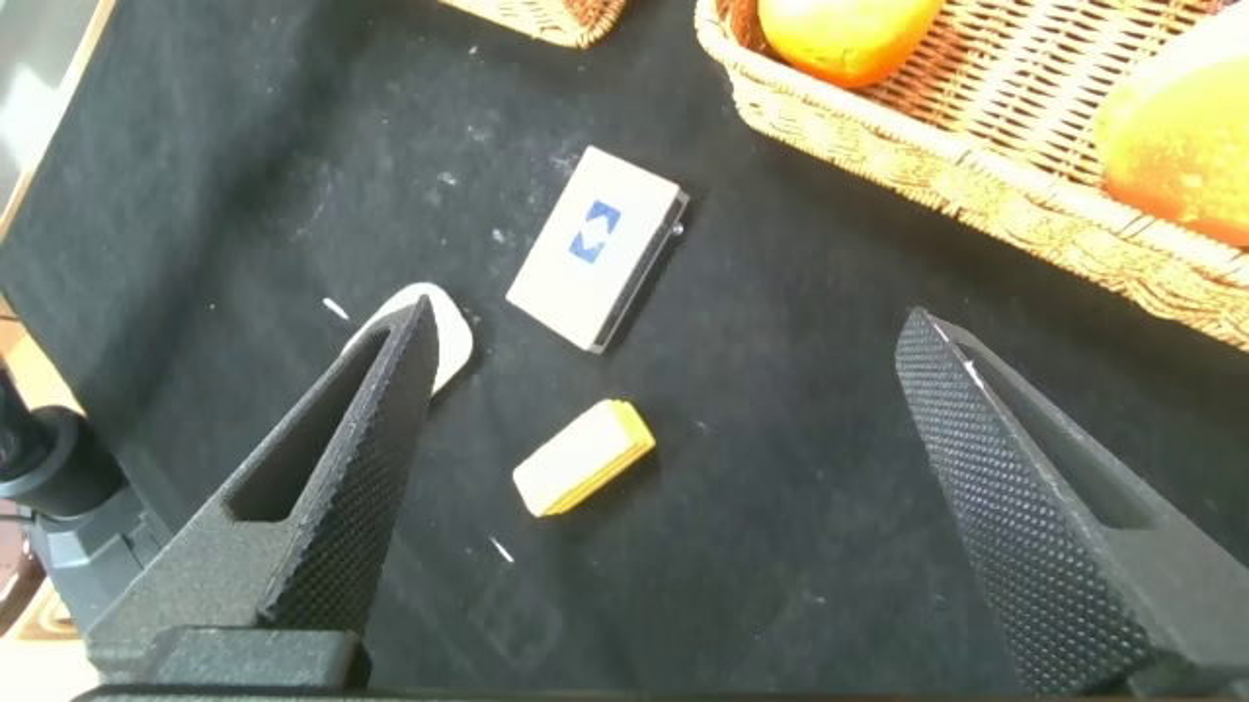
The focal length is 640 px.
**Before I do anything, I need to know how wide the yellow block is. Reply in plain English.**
The yellow block has a width of 34 millimeters.

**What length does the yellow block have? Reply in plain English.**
Based on the photo, the length of the yellow block is estimated at 72 millimeters.

